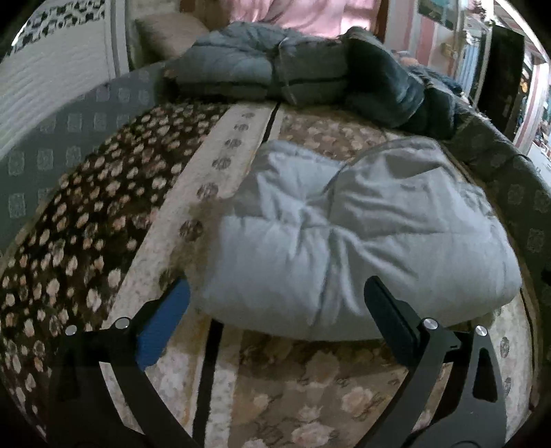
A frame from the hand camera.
**Question:** What's the distance from my viewpoint to the pale grey padded jacket at [351, 234]? Tell me briefly.
**Answer:** 22.5 centimeters, roughly.

**Question:** i need the depth for the spot at [111, 212]
Tell me briefly.
**Answer:** Looks like 37.4 centimeters.

**Question:** Depth comparison between the spot at [384, 297] and the spot at [429, 169]: which is farther? Tell me briefly.
**Answer:** I'd go with the spot at [429, 169].

**Question:** how far away is the spot at [151, 212] from the camera in this shot
Tell me briefly.
**Answer:** Approximately 38.3 centimeters.

**Question:** What's the distance from my viewpoint to the spot at [405, 120]? Tell me briefly.
**Answer:** About 67.6 centimeters.

